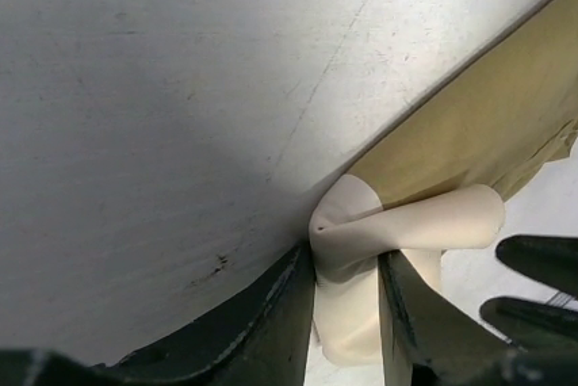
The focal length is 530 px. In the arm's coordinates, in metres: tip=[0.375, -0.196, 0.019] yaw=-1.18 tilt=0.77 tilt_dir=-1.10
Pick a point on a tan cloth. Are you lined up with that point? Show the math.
Tan cloth: at (515, 110)
Going straight down, the gripper lands at: (344, 251)
Gap right in the image ≈ 0.068 m
Gap up in the image ≈ 0.015 m
Image right, in the arm's axes = (cos(yaw), sin(yaw)) = (cos(-1.18), sin(-1.18)) = (0.381, -0.925)
Image up, in the arm's axes = (-sin(yaw), cos(yaw)) = (0.925, 0.381)
Move = gap right × image right + gap up × image up = 0.068 × (0.381, -0.925) + 0.015 × (0.925, 0.381) = (0.040, -0.057) m
Target = tip + move = (0.375, -0.196) + (0.040, -0.057) = (0.415, -0.253) m
Length of the move = √(0.040² + (-0.057)²) = 0.070 m
Lined up (within 0.02 m)? 0.070 ≥ 0.02, so no
